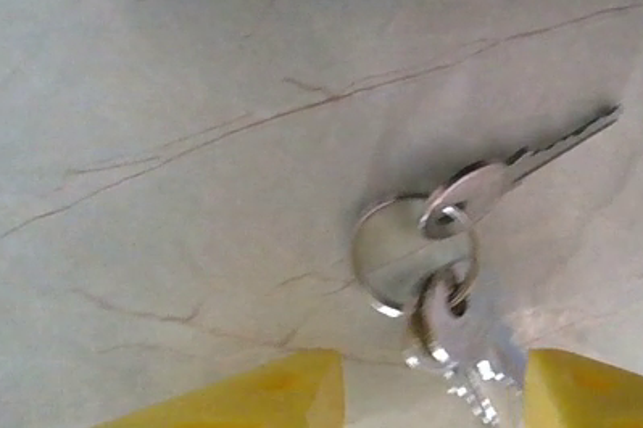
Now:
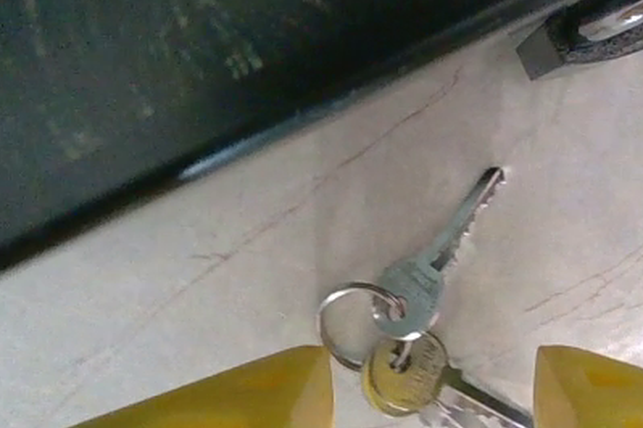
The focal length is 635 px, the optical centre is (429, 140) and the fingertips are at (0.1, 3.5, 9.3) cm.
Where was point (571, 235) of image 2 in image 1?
out of view
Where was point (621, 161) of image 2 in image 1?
out of view
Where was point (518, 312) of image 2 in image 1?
[631, 276]
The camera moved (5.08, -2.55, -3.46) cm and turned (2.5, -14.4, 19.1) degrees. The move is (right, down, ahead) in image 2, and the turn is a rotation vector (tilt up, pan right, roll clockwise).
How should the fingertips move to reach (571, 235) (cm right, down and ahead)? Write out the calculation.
Match in image 1: out of view, so can't triangulate
Depth ≈ 13.4 cm
Right of the camera = (x - centre x) × depth / focal length = (571 - 429) × 13.4 / 635 = 3.0 cm
Down from the camera = (y - centre y) × depth / focal length = (235 - 140) × 13.4 / 635 = 2.0 cm
From the fingertips = (right, down, depth) - fingertips = (3.0, 2.0, 13.4) - (0.1, 3.5, 9.3) = (2.9, -1.5, 4.1) cm
Is that point where the fingertips would close? no
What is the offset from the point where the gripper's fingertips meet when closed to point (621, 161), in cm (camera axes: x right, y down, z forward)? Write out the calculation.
Match in image 1: out of view, so can't triangulate
Depth ≈ 13.4 cm
Right of the camera = (x - centre x) × depth / focal length = (621 - 429) × 13.4 / 635 = 4.1 cm
Down from the camera = (y - centre y) × depth / focal length = (161 - 140) × 13.4 / 635 = 0.4 cm
From the fingertips = (right, down, depth) - fingertips = (4.1, 0.4, 13.4) - (0.1, 3.5, 9.3) = (4.0, -3.1, 4.1) cm
Is that point where the fingertips would close? no
